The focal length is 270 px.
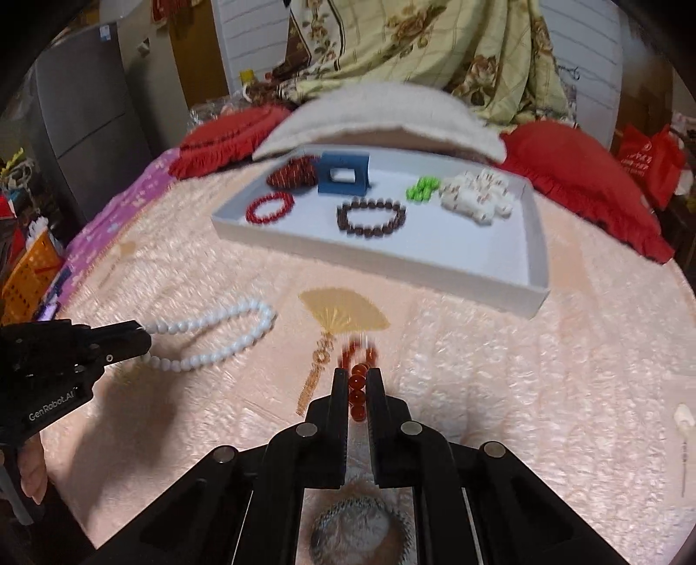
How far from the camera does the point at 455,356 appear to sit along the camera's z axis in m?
0.169

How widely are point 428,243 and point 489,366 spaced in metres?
0.128

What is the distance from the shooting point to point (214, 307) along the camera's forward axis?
0.217 m

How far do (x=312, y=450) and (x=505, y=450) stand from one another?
0.058m

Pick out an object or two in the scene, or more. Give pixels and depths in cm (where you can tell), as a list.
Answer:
- white tray (479, 287): 18.2 cm
- orange-red bead bracelet (358, 374)
- yellow fan-shaped pendant (344, 315): 19.9 cm

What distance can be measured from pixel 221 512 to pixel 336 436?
41 mm

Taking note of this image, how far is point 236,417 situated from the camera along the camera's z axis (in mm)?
155

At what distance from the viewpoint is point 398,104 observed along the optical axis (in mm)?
318

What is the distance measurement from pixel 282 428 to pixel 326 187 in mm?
275

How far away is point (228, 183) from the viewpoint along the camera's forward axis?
38.9 cm

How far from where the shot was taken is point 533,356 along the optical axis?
0.160 m

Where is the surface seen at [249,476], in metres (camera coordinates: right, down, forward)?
(-0.028, 0.047, 0.061)

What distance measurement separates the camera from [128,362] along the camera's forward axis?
187mm

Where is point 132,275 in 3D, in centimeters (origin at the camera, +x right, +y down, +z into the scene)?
(-29.1, -4.4, 27.0)

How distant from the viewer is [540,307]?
0.185 metres

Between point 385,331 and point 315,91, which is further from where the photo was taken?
point 315,91

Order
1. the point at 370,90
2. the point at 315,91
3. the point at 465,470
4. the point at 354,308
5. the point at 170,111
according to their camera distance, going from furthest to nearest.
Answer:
the point at 170,111 > the point at 315,91 > the point at 370,90 > the point at 354,308 > the point at 465,470

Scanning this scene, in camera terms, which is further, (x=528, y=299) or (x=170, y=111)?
(x=170, y=111)
